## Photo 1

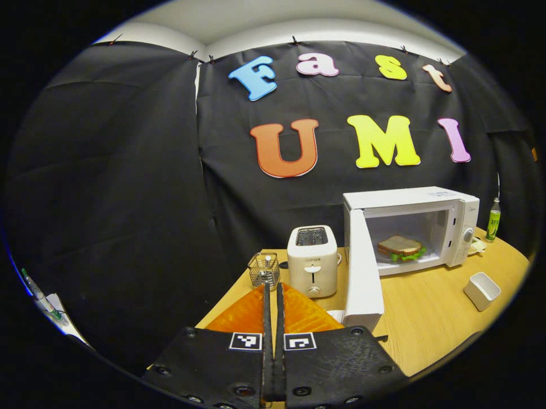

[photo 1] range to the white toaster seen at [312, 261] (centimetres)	37.3
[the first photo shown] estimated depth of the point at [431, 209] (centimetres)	31.8
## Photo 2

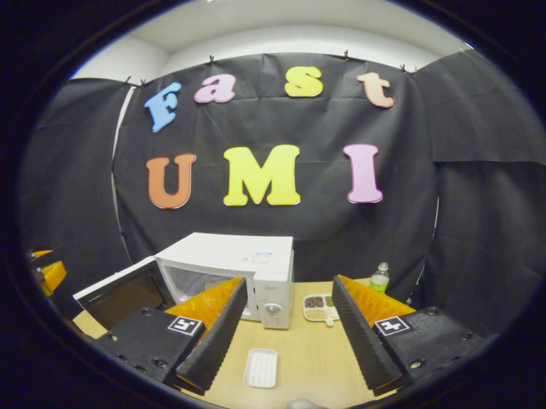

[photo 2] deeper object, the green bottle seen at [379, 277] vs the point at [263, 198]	point at [263, 198]
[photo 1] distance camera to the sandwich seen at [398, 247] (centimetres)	42.1
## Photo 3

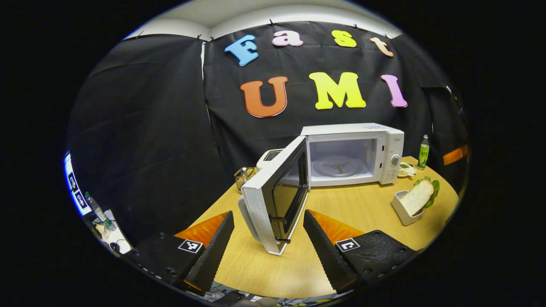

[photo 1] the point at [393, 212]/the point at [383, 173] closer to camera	point at [393, 212]
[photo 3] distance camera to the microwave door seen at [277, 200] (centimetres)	22.4
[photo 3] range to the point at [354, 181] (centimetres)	44.7
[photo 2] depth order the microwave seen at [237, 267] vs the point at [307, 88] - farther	point at [307, 88]
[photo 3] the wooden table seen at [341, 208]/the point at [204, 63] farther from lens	point at [204, 63]
